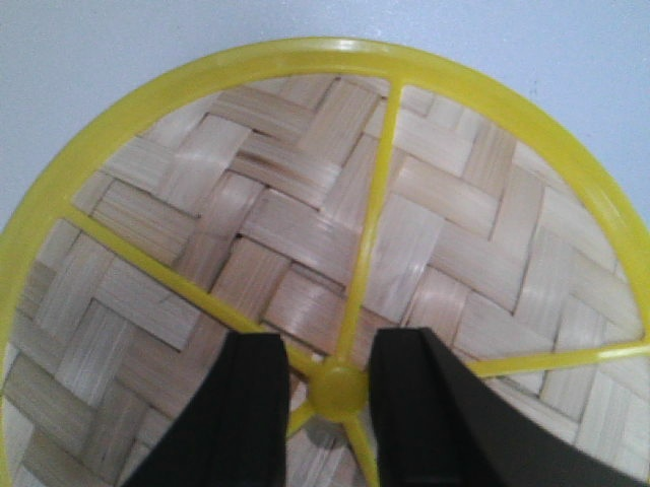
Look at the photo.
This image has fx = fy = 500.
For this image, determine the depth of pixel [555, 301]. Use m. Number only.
0.149
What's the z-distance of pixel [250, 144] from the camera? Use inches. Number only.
6.1
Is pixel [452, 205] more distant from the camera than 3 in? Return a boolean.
True
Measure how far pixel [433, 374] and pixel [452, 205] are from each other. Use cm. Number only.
6.9
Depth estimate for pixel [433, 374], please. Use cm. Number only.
9.7
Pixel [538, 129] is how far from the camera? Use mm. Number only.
170
